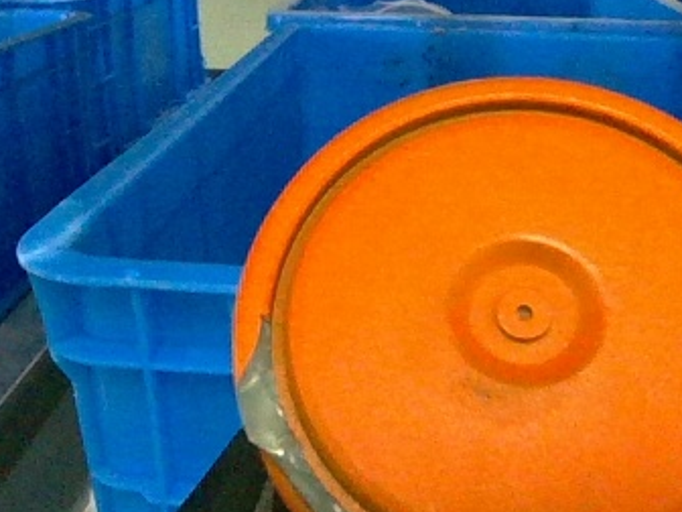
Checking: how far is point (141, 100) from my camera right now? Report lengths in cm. 81.6 centimeters
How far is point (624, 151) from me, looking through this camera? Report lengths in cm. 6.6 centimeters
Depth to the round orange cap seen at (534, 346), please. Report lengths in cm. 6.5 centimeters
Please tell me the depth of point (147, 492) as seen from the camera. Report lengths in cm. 25.2 centimeters
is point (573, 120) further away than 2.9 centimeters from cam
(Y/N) Y
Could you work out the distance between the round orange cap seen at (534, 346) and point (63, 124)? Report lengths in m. 0.612 meters
